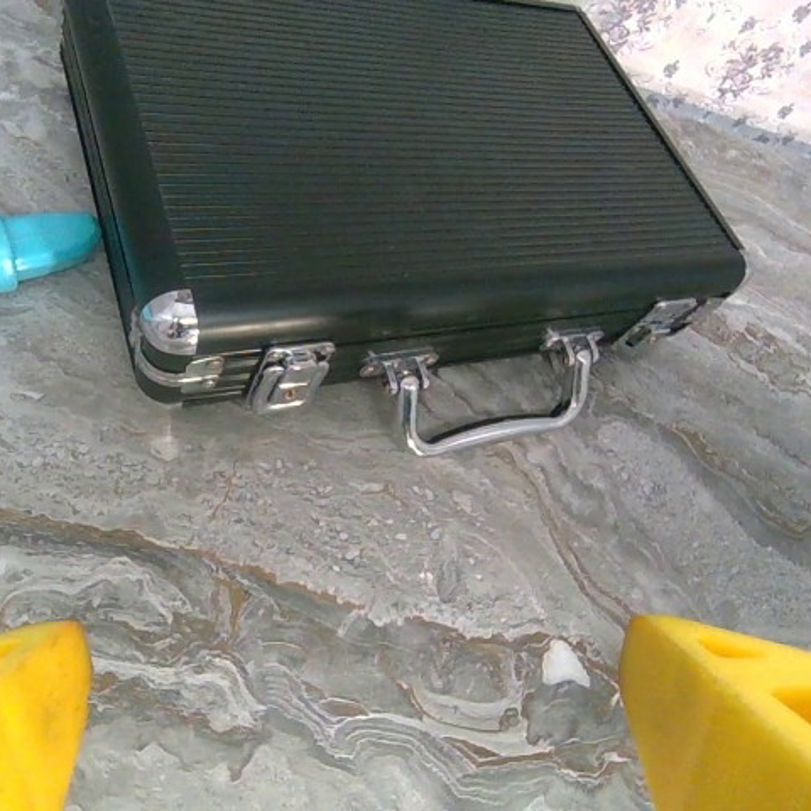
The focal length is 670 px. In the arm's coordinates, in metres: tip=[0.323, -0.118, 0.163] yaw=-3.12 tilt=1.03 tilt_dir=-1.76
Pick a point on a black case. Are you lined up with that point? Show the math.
Black case: at (347, 190)
Where the gripper would land if lowered straight down: (197, 739)
Gap right in the image ≈ 0.024 m
Gap up in the image ≈ 0.188 m
Image right, in the arm's axes = (cos(yaw), sin(yaw)) = (cos(-3.12), sin(-3.12)) = (-1.000, -0.022)
Image up, in the arm's axes = (-sin(yaw), cos(yaw)) = (0.022, -1.000)
Move = gap right × image right + gap up × image up = 0.024 × (-1.000, -0.022) + 0.188 × (0.022, -1.000) = (-0.020, -0.189) m
New position = tip + move = (0.323, -0.118) + (-0.020, -0.189) = (0.303, -0.307) m
Distance to move = √((-0.020)² + (-0.189)²) = 0.190 m
Lined up (within 0.02 m)? 0.190 ≥ 0.02, so no
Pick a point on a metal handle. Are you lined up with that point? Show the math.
Metal handle: at (568, 347)
Where the gripper would land if lowered straight down: (197, 739)
Gap right in the image ≈ 0.145 m
Gap up in the image ≈ 0.165 m
Image right, in the arm's axes = (cos(yaw), sin(yaw)) = (cos(-3.12), sin(-3.12)) = (-1.000, -0.022)
Image up, in the arm's axes = (-sin(yaw), cos(yaw)) = (0.022, -1.000)
Move = gap right × image right + gap up × image up = 0.145 × (-1.000, -0.022) + 0.165 × (0.022, -1.000) = (-0.141, -0.168) m
New position = tip + move = (0.323, -0.118) + (-0.141, -0.168) = (0.182, -0.286) m
Distance to move = √((-0.141)² + (-0.168)²) = 0.219 m
Lined up (within 0.02 m)? 0.219 ≥ 0.02, so no
